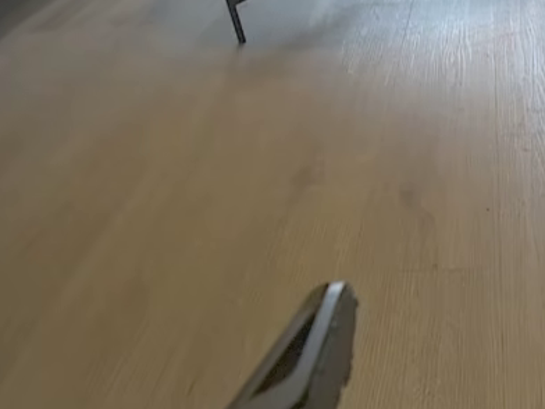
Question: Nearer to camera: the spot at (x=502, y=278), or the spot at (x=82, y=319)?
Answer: The spot at (x=502, y=278).

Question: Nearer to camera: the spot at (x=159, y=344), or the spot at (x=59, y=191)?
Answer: The spot at (x=159, y=344).

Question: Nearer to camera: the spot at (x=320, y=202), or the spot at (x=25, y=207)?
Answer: The spot at (x=320, y=202).

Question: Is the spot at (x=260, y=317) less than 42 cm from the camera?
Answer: No.

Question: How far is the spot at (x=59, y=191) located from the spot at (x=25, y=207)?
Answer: 5.0 cm.

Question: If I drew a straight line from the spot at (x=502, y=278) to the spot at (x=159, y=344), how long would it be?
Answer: 39.3 cm.

